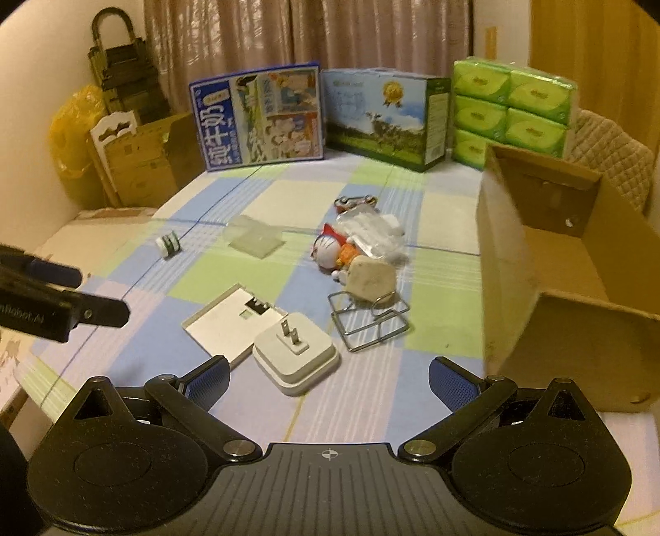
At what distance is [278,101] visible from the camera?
0.552 meters

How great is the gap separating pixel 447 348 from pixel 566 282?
223 mm

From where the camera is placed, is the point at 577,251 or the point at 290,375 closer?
the point at 290,375

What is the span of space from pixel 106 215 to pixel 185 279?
124.7cm

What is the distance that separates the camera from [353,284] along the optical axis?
12.43 inches

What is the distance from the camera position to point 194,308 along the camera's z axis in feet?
1.118

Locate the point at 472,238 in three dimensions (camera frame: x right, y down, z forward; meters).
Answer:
(0.209, -0.068, 0.413)

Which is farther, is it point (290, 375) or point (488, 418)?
point (290, 375)

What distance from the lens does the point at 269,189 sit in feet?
1.845

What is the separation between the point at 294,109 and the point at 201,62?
1390 millimetres

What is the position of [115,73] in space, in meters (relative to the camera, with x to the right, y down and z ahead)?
(-1.250, -1.242, 1.146)

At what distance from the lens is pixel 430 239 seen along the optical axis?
1.365ft

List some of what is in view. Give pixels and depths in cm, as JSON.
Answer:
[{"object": "beige block", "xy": [368, 280], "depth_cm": 31.5}]

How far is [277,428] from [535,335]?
20.7 centimetres

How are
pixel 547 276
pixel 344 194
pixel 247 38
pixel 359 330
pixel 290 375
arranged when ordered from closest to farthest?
pixel 290 375
pixel 359 330
pixel 547 276
pixel 344 194
pixel 247 38

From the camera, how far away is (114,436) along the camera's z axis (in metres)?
0.050

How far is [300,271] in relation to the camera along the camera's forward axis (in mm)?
381

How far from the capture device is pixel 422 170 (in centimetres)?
57.8
